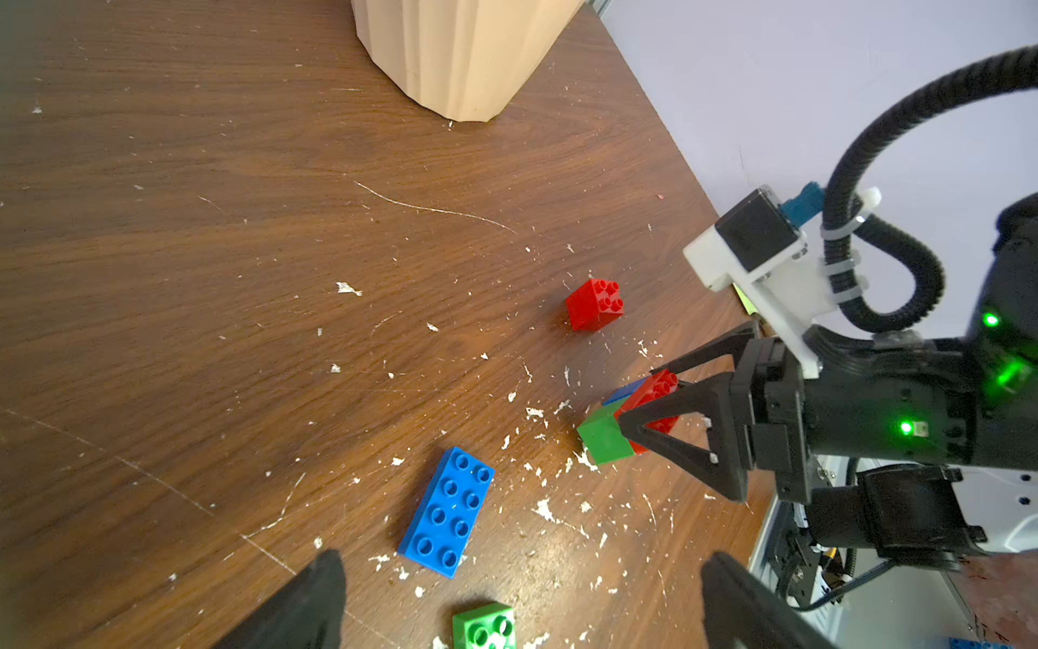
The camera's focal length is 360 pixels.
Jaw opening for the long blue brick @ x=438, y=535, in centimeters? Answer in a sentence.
The width across the long blue brick @ x=438, y=535 works out to 3.4 centimeters.
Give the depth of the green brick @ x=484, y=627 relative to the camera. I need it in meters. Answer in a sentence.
From where the picture was taken, the green brick @ x=484, y=627 is about 0.203 meters away.
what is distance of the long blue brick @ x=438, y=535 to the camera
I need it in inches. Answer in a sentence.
From where the picture was taken, the long blue brick @ x=438, y=535 is about 8.2 inches away.
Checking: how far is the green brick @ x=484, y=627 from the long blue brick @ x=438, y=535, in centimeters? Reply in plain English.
Straight-line distance, the green brick @ x=484, y=627 to the long blue brick @ x=438, y=535: 5.3 centimeters.
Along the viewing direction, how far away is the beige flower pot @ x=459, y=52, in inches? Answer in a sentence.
From the lens, the beige flower pot @ x=459, y=52 is about 11.2 inches away.
